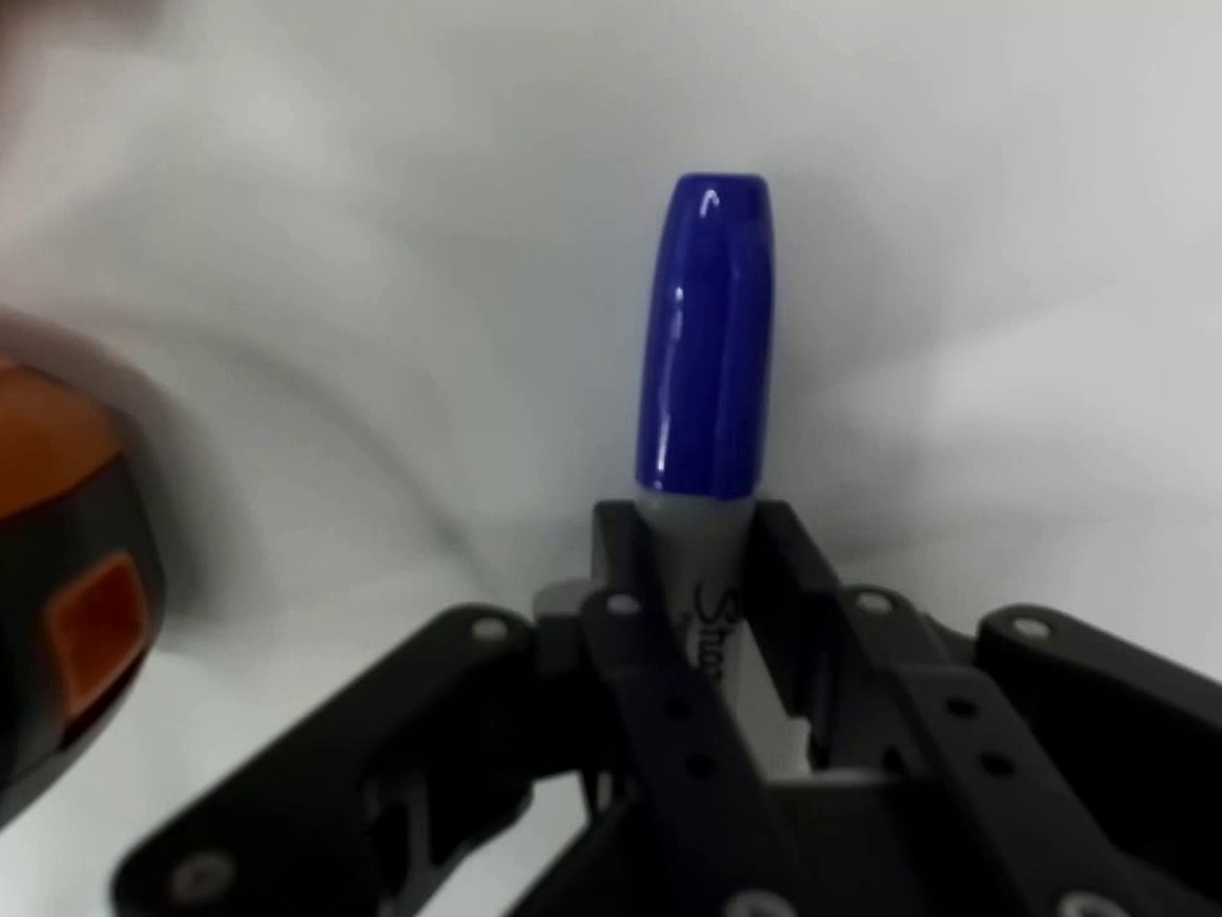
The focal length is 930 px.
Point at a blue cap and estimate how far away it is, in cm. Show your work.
Position in the image: (702, 415)
Endpoints: (696, 494), (724, 174)
Size in the image = sqrt((724 - 696)**2 + (494 - 174)**2) = 321 px
Actual size ~ 4.9 cm
Distance from the camera = focal length * actual size / size in the image = 930 * 4.9 / 321 = 14.2 cm
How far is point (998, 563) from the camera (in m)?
0.170
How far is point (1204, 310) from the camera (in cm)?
15.4
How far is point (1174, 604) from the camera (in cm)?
17.0
